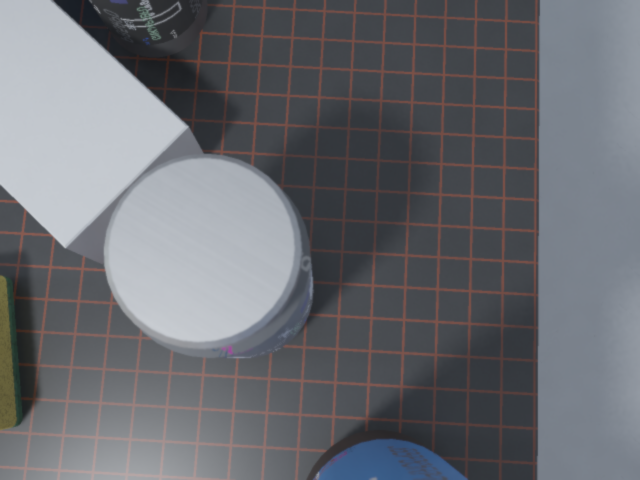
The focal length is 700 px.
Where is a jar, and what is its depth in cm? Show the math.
Location: (210, 258)
Endpoints: (104, 256), (310, 256)
Size in pixels = 310 - 104 = 206 px
Actual size ≈ 6.4 cm
Distance = focal length * actual size / size in pixels = 700 * 6.4 / 206 = 21.7 cm
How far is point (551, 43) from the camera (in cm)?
107.0
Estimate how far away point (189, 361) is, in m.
0.341
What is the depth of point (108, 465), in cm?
33.3
